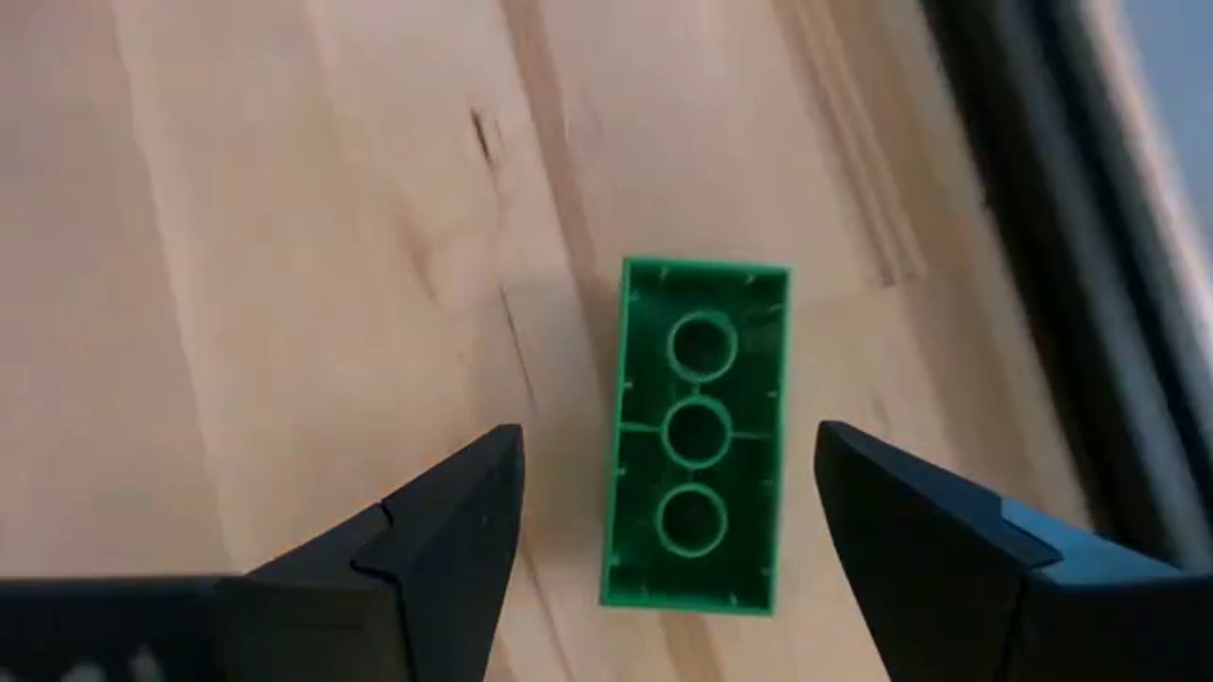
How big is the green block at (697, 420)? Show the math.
Real span ≈ 6.4 cm
Edge pixels: (686, 608), (708, 262)
Apparent span = √((708 − 686)² + (608 − 262)²) = 347 px
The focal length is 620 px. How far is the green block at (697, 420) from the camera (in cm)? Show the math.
Depth = focal length × real span ÷ apparent span = 620 × 6.4 ÷ 347 = 11.4 cm
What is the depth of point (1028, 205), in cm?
14.1
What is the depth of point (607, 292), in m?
0.141
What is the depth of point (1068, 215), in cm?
13.4
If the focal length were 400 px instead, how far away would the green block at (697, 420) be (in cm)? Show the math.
Depth = focal length × real span ÷ apparent span = 400 × 6.4 ÷ 347 = 7.4 cm
